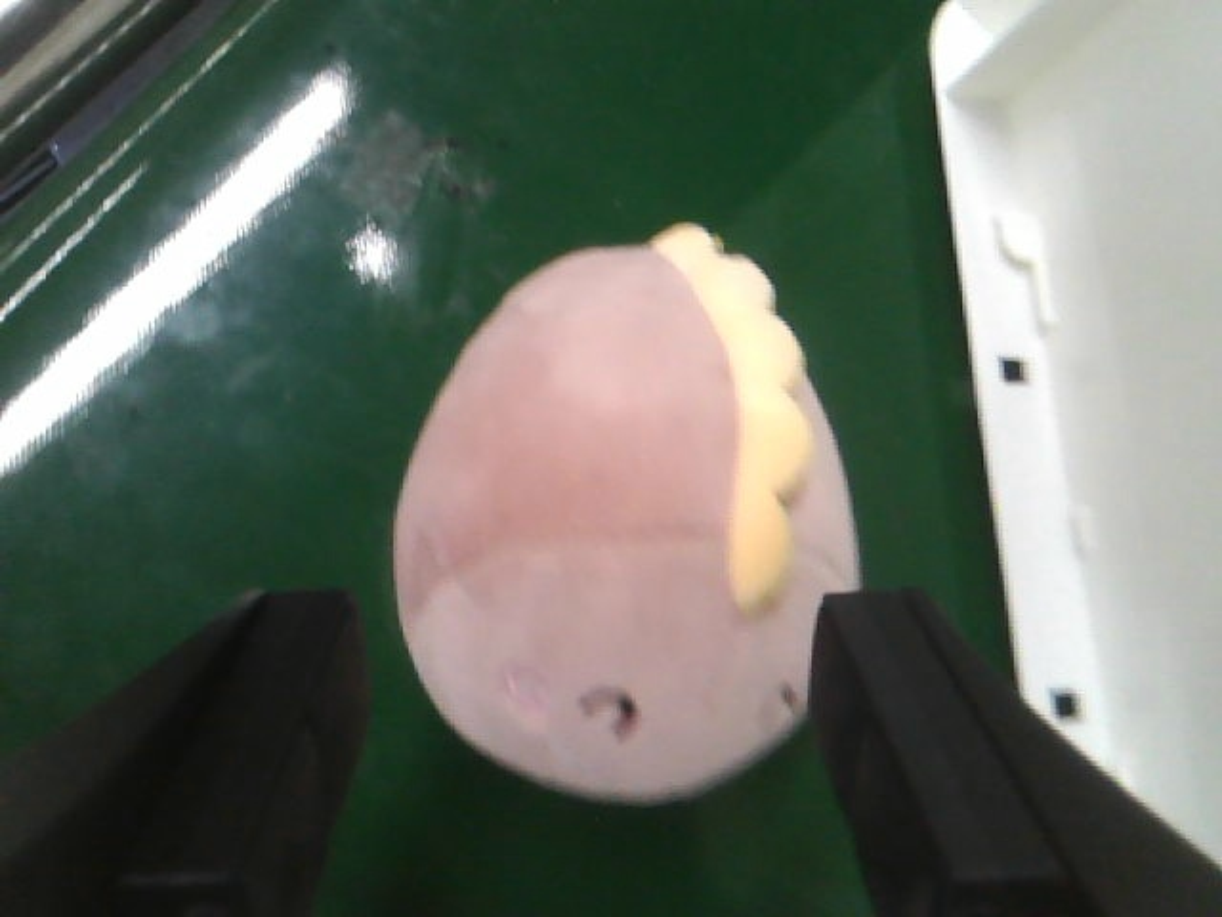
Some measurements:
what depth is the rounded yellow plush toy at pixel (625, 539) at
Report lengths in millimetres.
142
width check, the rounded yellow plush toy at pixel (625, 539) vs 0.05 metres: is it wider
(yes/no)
yes
